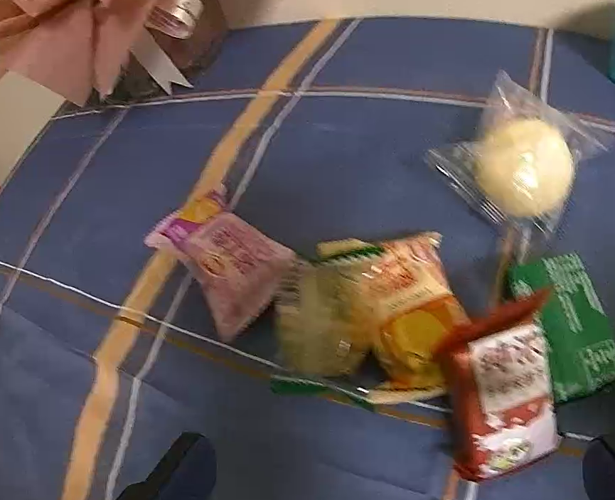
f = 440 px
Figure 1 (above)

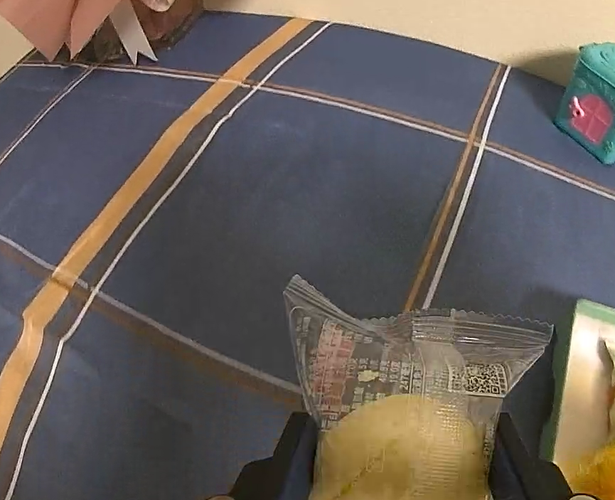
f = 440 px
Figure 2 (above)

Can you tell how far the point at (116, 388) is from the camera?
Approx. 0.231 m.
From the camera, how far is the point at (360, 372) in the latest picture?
Approx. 0.111 m.
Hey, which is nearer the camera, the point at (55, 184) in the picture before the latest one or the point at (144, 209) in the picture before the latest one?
The point at (144, 209) in the picture before the latest one.
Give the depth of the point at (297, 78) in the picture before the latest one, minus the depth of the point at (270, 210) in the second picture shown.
0.095 m.
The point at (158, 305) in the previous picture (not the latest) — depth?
Approx. 0.284 m.
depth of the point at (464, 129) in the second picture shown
Approx. 0.334 m.
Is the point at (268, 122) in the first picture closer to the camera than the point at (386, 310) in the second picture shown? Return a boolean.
False
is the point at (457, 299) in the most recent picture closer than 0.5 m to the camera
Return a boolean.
True
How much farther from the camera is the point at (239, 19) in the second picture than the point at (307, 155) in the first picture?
0.158 m.
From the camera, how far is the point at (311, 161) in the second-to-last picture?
Approx. 0.313 m.
